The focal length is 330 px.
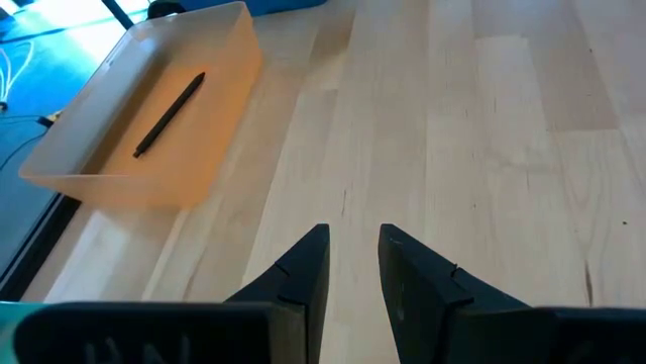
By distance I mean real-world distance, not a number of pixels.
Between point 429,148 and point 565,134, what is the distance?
0.342 feet

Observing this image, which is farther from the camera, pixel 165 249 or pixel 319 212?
pixel 165 249

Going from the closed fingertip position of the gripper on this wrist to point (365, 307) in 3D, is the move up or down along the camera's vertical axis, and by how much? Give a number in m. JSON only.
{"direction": "down", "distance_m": 0.067}

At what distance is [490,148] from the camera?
0.269 meters

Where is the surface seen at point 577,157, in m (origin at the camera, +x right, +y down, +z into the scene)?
(0.191, -0.021, 0.245)

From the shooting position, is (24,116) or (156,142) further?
(24,116)

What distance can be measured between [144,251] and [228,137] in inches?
5.66

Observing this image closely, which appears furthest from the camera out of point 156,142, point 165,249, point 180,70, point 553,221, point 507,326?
point 180,70

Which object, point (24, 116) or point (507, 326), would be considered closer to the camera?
point (507, 326)

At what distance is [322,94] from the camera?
36.3 centimetres

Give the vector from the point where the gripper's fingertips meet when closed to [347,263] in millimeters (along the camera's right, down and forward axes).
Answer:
(7, 40, 140)

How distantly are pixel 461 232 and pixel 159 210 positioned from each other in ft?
0.945

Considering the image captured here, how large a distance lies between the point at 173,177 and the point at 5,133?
10.299ft

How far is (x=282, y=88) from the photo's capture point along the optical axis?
0.389 m

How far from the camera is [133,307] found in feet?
0.117

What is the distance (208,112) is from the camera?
1.074ft

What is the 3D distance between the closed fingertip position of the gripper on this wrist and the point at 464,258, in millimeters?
151

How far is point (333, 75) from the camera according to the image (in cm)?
37.6

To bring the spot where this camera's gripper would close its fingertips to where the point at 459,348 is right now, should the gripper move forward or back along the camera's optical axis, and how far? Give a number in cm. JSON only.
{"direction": "back", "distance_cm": 5.6}

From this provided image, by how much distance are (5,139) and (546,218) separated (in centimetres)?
332.5

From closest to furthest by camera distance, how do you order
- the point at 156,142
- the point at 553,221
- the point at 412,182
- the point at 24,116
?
the point at 553,221 → the point at 412,182 → the point at 156,142 → the point at 24,116

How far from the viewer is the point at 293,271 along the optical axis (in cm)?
7.2

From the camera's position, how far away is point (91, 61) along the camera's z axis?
2.740 metres

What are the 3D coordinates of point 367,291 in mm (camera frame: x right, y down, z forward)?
(30, 76, 234)

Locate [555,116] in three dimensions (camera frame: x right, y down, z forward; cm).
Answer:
(19.1, -5.7, 26.8)

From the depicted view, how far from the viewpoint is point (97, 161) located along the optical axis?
1.309 ft

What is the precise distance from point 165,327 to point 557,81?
0.352 meters
